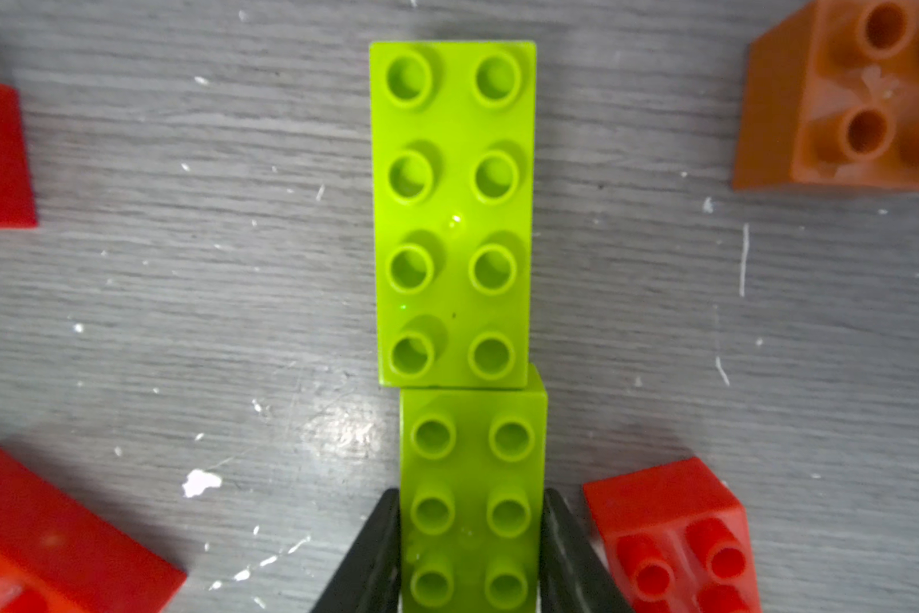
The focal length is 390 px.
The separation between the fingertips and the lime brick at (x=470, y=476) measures 22 millimeters.
